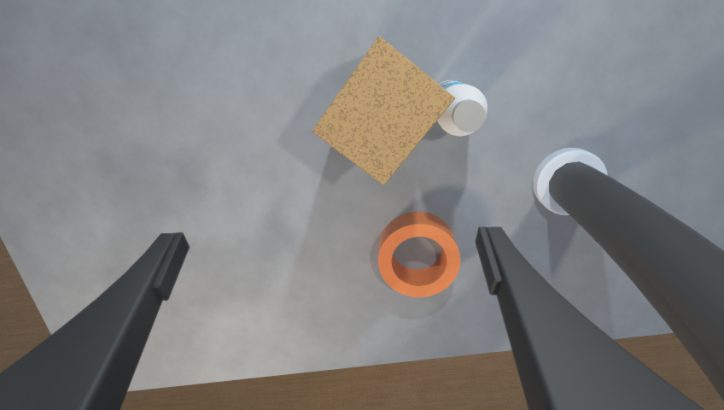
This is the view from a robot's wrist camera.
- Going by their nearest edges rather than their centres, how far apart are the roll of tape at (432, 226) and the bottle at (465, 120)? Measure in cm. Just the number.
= 13.0
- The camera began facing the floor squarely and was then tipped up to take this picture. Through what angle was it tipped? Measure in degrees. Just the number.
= 20
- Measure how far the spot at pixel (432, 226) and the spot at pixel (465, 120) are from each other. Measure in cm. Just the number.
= 18.6
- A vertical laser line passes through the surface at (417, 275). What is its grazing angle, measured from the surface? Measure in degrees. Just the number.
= 0
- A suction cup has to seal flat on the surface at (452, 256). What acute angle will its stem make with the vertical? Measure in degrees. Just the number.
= 0
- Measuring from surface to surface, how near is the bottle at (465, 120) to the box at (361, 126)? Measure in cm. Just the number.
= 0.7
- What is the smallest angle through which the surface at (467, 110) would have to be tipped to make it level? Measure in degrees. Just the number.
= 0
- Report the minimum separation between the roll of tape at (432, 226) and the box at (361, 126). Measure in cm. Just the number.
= 11.2
